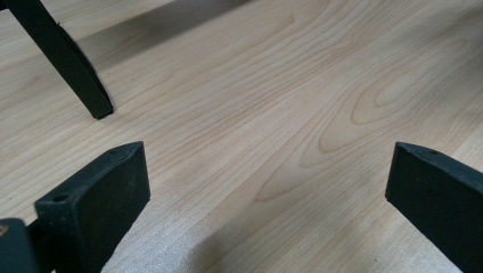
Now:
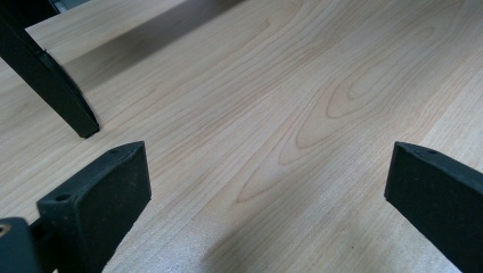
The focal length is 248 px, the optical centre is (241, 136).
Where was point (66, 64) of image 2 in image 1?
[80, 40]
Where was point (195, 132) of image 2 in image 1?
[213, 124]
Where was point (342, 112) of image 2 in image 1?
[367, 118]
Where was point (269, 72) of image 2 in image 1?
[292, 69]
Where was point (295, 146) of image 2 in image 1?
[318, 149]
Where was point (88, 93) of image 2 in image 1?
[102, 73]
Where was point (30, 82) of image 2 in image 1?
[49, 56]
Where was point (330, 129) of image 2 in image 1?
[355, 135]
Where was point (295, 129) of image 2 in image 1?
[318, 131]
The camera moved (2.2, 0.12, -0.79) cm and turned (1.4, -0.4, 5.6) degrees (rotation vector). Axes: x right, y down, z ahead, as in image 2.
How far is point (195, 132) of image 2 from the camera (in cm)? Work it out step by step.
In image 1: (213, 124)
Lens distortion: small
Corrected for the turn = (213, 124) rotated by (-1.4, 0.4, -5.6) degrees = (214, 133)
Disparity in x = 214 - 195 = 19 px
Pixels from centre = 214 - 241 = -27 px
Depth = (focal length × move right - pixels from centre × move ahead) / disparity = (248 × 2.2 - (-27) × (-0.79)) / 19 = (545.6 - 21.33) / 19 = 524.27 / 19 = 27.6 cm
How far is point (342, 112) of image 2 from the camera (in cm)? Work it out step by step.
In image 1: (367, 118)
Lens distortion: small
Corrected for the turn = (367, 118) rotated by (-1.4, 0.4, -5.6) degrees = (367, 112)
Disparity in x = 367 - 342 = 25 px
Pixels from centre = 367 - 241 = 126 px
Depth = (focal length × move right - pixels from centre × move ahead) / disparity = (248 × 2.2 - 126 × (-0.79)) / 25 = (545.6 - (-99.54)) / 25 = 645.14 / 25 = 25.8 cm
